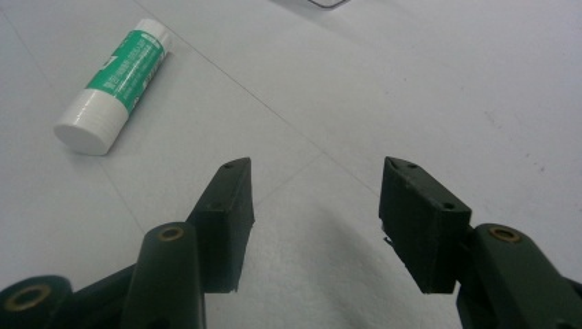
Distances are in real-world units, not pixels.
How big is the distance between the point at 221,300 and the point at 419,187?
8.8cm

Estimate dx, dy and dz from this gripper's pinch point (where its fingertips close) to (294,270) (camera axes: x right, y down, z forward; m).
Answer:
(-0.007, 0.038, 0.012)

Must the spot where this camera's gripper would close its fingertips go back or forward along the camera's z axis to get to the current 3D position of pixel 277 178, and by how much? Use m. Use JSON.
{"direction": "forward", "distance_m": 0.038}

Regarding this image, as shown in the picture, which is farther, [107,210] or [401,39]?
[401,39]

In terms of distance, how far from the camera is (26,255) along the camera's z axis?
0.132 metres

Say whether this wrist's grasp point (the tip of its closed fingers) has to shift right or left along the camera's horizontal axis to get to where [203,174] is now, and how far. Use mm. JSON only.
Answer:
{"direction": "left", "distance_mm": 53}

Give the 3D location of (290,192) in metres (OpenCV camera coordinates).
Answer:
(0.000, 0.014, 0.146)

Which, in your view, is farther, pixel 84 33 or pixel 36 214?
pixel 84 33

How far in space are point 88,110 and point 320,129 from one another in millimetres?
120

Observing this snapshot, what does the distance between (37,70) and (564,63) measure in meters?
0.357

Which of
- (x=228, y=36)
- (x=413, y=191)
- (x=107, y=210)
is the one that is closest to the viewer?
(x=413, y=191)

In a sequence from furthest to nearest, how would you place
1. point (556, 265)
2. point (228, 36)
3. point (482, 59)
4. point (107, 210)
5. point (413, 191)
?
point (228, 36) → point (482, 59) → point (107, 210) → point (556, 265) → point (413, 191)

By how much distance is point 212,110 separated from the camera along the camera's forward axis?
179mm

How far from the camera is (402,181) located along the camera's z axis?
8.5 cm

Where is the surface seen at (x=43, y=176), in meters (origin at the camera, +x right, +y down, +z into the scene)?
(-0.130, 0.006, 0.156)

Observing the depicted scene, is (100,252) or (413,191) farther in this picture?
(100,252)

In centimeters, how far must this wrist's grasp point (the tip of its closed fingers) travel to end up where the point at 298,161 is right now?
4.5

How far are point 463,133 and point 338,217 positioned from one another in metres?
0.088

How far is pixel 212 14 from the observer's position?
0.243 meters

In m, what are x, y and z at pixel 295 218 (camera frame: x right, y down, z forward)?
(0.002, 0.025, 0.138)

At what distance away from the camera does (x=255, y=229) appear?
0.444 feet

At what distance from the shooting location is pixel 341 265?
12.5 centimetres

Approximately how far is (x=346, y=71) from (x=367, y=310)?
14.2 cm

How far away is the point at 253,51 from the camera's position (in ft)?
0.696

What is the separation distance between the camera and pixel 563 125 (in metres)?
0.164

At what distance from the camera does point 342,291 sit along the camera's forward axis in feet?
0.391
